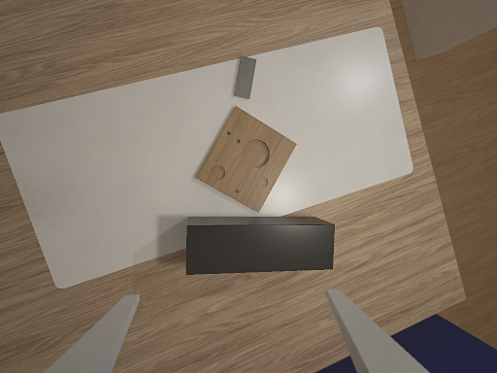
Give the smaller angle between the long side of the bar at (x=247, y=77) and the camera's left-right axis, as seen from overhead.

80°

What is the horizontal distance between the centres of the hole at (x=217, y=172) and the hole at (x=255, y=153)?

7 cm

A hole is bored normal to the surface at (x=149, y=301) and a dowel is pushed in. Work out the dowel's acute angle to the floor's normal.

0°

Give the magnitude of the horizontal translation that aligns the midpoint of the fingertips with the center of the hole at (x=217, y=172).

7 cm

